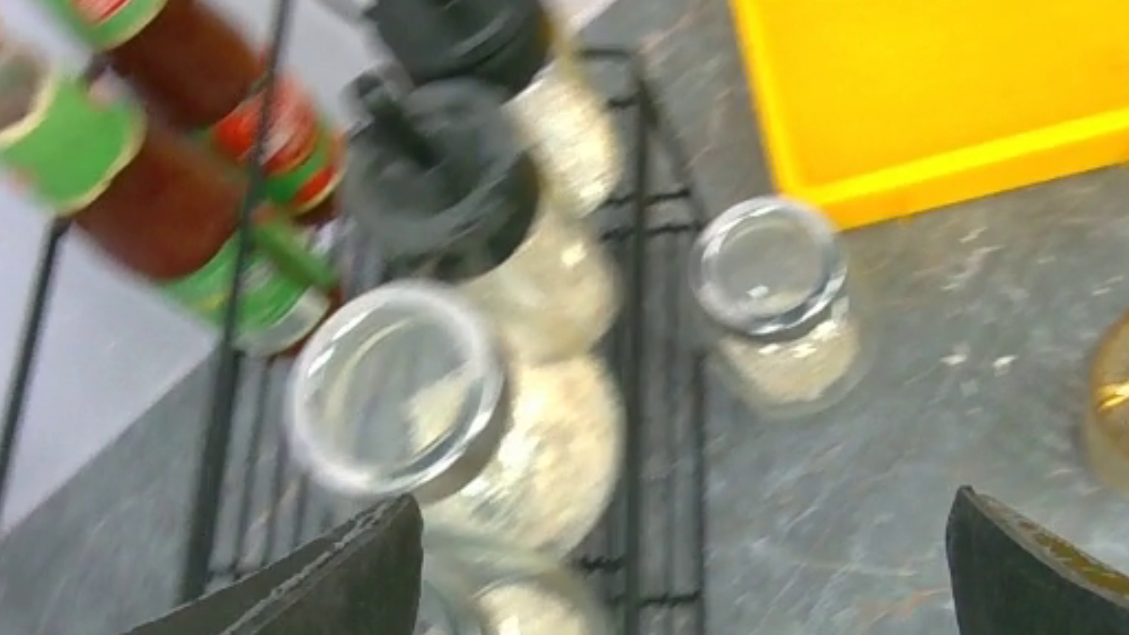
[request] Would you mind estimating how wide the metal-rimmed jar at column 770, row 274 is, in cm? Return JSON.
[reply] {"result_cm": 7.0}
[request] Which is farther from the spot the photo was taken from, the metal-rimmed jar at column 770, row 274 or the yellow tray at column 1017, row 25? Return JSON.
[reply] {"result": "yellow tray"}
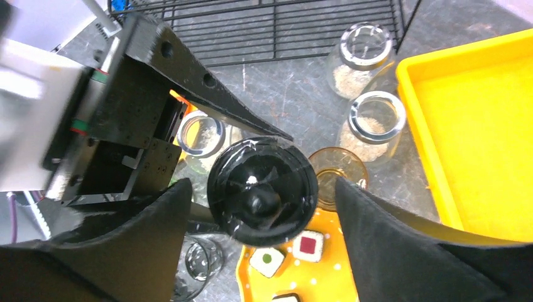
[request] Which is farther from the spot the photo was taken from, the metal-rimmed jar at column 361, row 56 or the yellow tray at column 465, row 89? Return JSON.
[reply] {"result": "yellow tray"}
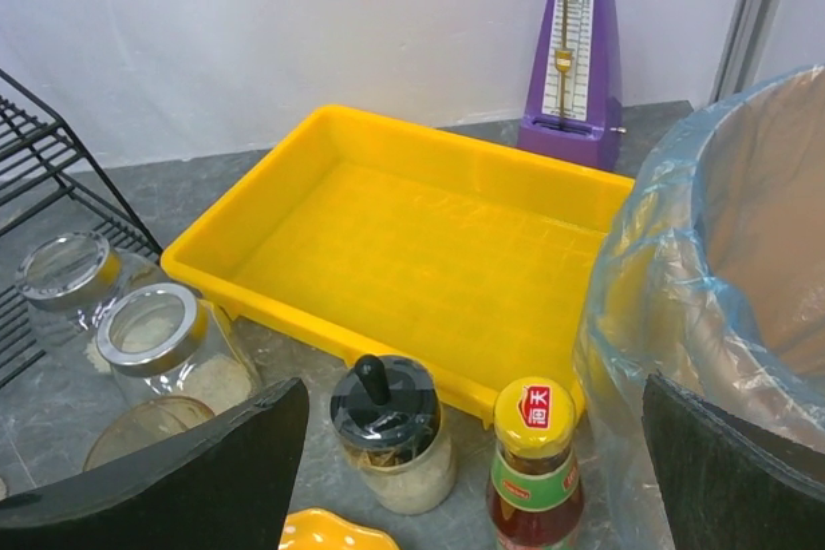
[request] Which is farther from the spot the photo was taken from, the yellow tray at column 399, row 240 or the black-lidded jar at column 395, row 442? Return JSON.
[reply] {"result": "yellow tray"}
